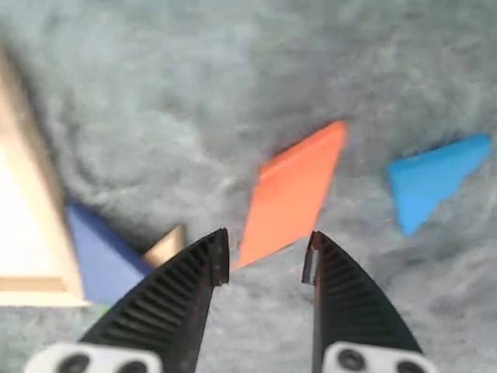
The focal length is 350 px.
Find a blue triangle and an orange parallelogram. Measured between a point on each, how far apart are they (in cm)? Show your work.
Blue triangle: pixel (425, 179), depth ≈ 13.2 cm
Orange parallelogram: pixel (293, 182), depth ≈ 13.6 cm
Offset in the image plane ≈ 4.8 cm
Depth offset = 13.6 - 13.2 = 0.4 cm
Total distance = sqrt(offset in the image plane^2 + depth offset^2) = sqrt(4.8^2 + 0.4^2) = 4.8 cm
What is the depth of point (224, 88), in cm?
12.2
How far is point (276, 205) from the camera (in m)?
0.143
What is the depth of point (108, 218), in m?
0.155
